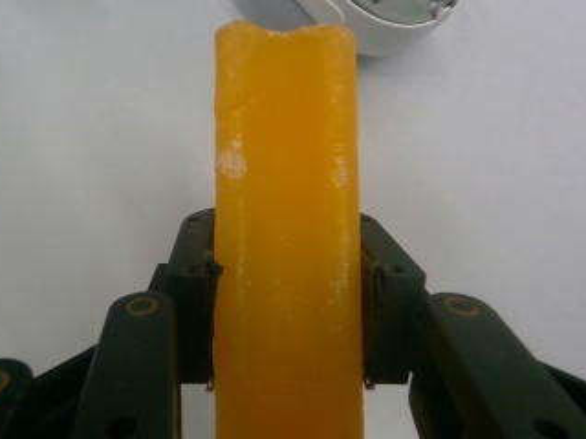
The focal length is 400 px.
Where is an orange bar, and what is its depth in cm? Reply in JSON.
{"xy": [288, 313], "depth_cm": 8.1}
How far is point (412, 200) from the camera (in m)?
0.225
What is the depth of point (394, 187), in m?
0.227
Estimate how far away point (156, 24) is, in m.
0.245
